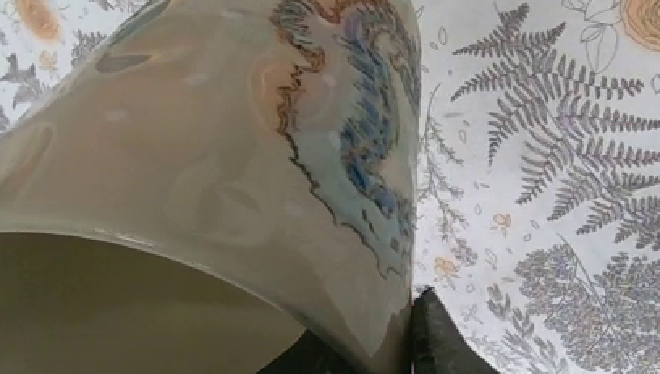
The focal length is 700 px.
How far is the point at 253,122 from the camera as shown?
0.11 metres

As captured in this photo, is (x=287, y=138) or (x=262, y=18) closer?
(x=287, y=138)

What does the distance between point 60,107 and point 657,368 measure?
0.40m

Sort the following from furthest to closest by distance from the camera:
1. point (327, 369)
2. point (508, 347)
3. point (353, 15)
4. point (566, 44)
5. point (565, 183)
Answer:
point (508, 347)
point (565, 183)
point (566, 44)
point (353, 15)
point (327, 369)

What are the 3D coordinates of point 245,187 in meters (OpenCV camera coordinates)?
(-0.012, 0.000, 0.103)

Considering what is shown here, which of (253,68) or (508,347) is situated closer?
(253,68)

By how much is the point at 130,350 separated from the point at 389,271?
0.08 m

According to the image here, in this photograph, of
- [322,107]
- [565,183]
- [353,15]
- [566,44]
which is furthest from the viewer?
[565,183]

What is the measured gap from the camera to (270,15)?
0.458 ft

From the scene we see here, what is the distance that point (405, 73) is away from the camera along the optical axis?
16.3 cm

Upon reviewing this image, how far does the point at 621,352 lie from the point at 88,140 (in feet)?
1.30

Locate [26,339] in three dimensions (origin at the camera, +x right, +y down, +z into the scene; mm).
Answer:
(-65, 33, 155)

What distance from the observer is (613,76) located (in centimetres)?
31.3

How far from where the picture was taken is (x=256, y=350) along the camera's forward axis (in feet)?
0.54

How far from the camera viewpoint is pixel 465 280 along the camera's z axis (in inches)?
17.86

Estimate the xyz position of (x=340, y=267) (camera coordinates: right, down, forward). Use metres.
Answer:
(0.002, 0.012, 0.105)

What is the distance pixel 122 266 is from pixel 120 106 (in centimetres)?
6.9

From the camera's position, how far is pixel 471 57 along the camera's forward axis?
0.35 meters

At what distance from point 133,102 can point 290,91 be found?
1.03 inches

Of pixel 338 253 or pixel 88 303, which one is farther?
pixel 88 303

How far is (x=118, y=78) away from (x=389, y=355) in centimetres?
6.4

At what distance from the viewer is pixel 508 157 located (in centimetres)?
37.3

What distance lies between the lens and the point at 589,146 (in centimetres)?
34.2
